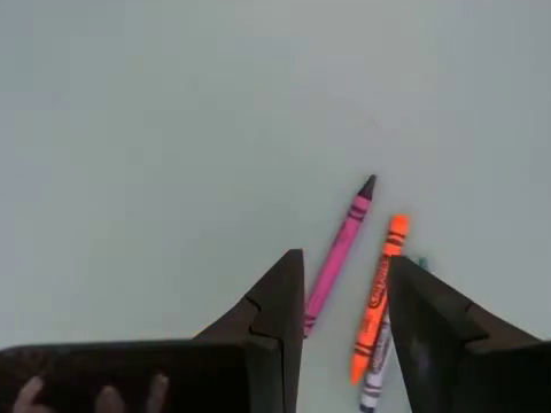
The purple crayon located at <361, 202> sits nine centimetres from the gripper's fingertips.
The side of the gripper that the orange crayon located at <398, 223> is on is the right.
Along the tool axis, the orange crayon located at <398, 223> sits beyond the tool tip by eight centimetres.
